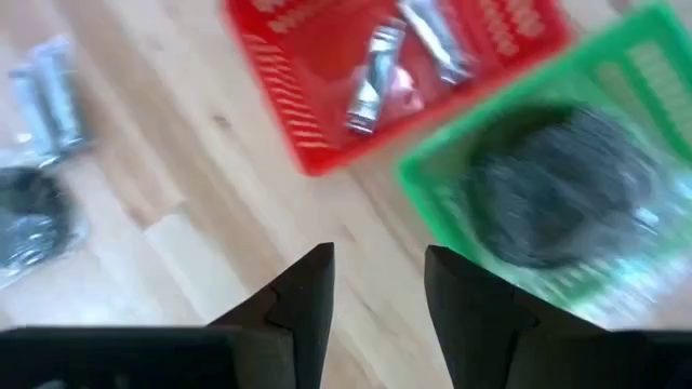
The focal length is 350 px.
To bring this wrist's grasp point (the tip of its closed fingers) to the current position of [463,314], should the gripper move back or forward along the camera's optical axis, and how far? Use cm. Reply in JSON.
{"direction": "back", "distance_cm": 3.2}

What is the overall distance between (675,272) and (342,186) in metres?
0.223

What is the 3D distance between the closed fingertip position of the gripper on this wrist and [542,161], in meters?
0.121

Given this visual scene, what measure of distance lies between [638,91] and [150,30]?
32.2 cm

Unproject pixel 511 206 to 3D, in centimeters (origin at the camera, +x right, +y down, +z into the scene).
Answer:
(8.5, 0.5, 17.8)

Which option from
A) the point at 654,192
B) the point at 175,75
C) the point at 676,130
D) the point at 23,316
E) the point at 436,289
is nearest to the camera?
the point at 436,289

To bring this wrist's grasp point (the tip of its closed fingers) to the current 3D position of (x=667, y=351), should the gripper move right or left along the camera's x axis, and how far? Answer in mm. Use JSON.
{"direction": "right", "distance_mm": 22}

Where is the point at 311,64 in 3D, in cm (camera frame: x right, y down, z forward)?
(-2.4, -9.1, 24.1)

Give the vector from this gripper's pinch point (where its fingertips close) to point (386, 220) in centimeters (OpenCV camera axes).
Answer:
(1.7, -0.2, 13.4)

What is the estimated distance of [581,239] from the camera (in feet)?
0.556

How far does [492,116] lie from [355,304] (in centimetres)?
15.3

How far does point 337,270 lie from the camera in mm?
249

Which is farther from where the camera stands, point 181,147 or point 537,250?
point 181,147

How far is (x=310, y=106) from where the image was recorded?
241 mm

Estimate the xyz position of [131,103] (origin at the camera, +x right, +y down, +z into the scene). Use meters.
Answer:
(-0.161, -0.070, 0.261)

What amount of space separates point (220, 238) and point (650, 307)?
0.296 metres

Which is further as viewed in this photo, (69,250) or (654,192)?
(69,250)

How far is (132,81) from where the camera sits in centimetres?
26.0

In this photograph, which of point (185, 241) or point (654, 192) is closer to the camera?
point (654, 192)

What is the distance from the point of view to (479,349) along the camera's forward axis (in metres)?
0.071

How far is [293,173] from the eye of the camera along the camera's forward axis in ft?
0.818

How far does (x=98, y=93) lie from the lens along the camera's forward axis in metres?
0.264

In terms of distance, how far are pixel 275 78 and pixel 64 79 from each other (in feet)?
0.584

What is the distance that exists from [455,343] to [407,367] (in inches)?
7.38

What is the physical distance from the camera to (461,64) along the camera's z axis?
0.730ft

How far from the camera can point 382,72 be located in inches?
8.99

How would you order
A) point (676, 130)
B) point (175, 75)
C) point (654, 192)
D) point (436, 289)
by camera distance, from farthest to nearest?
point (175, 75), point (676, 130), point (654, 192), point (436, 289)
